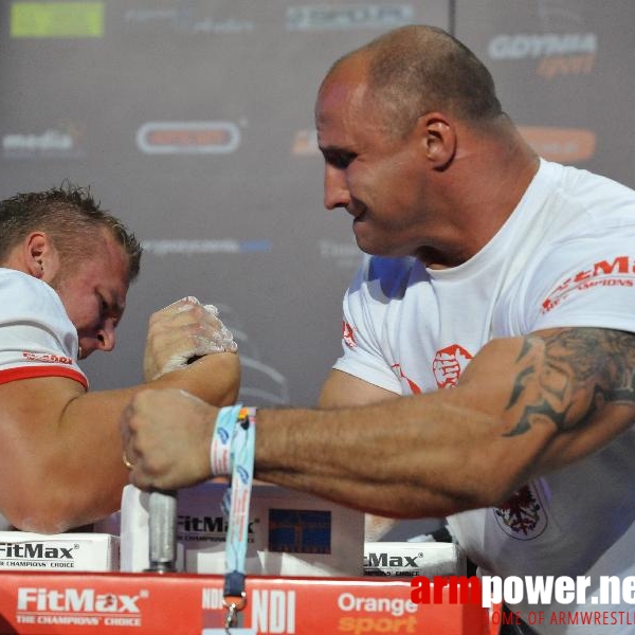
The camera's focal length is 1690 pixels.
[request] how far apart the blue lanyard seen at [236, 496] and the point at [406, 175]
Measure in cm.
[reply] Approximately 54.1 cm.
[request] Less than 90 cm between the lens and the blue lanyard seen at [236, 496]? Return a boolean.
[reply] False
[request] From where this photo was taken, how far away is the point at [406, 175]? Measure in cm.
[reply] Approximately 183.0 cm.
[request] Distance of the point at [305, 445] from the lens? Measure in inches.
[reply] Approximately 58.6 in.
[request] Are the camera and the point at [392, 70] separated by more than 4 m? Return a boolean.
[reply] False
